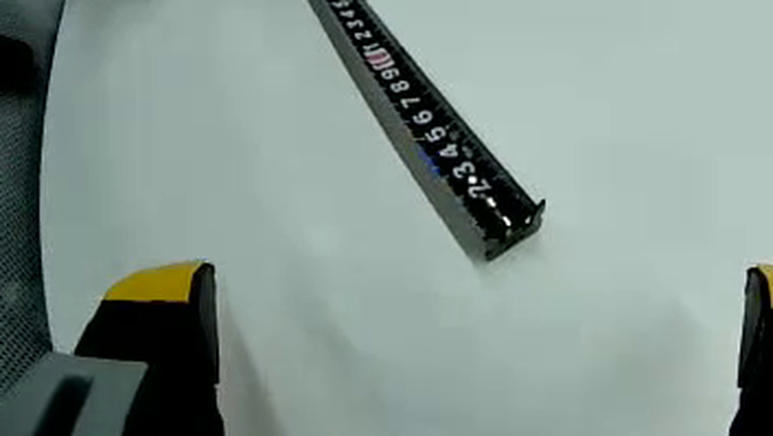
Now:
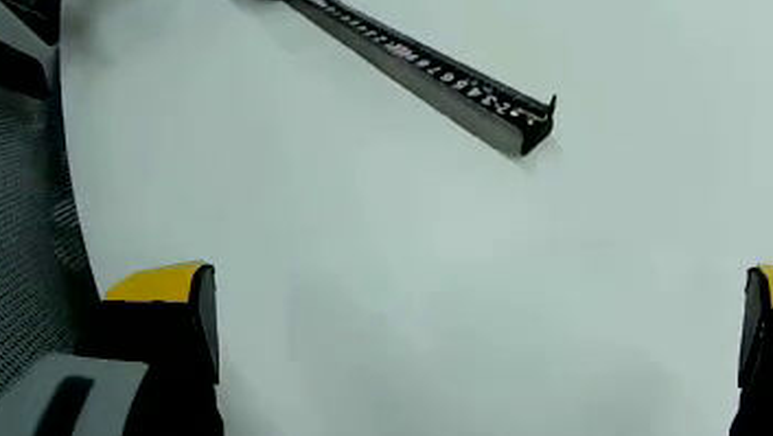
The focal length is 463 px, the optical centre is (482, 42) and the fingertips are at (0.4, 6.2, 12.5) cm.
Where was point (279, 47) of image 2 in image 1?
[268, 11]
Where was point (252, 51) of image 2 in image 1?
[243, 13]
